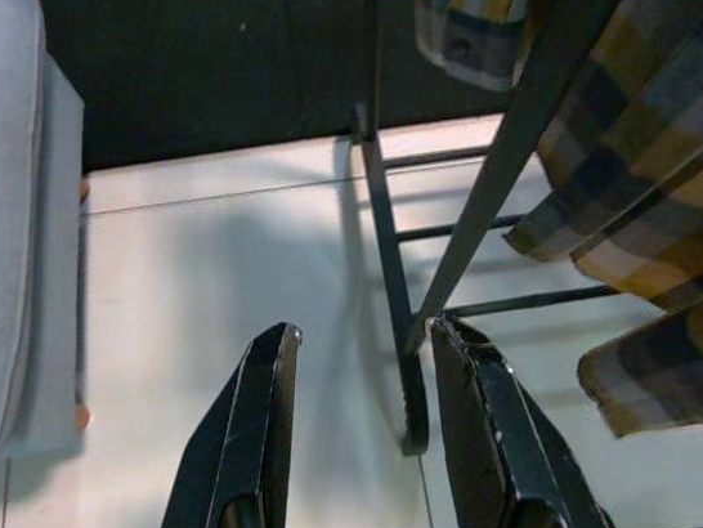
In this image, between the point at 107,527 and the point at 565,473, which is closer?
the point at 565,473

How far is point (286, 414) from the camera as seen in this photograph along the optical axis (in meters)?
0.091

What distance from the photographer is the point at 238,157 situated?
815 mm

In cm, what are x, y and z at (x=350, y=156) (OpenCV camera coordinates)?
(0.0, -16.2, 80.8)

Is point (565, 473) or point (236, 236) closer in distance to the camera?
point (565, 473)

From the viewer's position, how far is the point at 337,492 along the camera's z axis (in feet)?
2.074

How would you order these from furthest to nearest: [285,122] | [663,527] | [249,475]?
[285,122], [663,527], [249,475]

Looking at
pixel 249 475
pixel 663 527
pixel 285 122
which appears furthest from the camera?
pixel 285 122

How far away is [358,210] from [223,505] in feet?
2.375

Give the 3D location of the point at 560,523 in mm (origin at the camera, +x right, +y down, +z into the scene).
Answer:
(26, 32, 64)

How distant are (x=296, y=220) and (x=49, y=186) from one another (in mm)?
330

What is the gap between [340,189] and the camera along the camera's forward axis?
79.0 centimetres

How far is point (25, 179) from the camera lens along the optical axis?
0.471 m

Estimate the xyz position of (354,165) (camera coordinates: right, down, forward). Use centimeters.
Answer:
(0.6, -14.8, 80.3)

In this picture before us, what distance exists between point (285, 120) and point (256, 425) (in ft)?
2.656

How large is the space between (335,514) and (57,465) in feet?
1.154

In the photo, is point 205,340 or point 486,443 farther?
point 205,340

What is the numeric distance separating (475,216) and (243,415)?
10.36 inches

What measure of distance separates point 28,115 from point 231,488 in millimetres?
555

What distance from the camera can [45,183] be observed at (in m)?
0.533

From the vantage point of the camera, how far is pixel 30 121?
50.3cm

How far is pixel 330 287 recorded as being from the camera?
2.406 ft

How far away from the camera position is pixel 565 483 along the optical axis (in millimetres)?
68
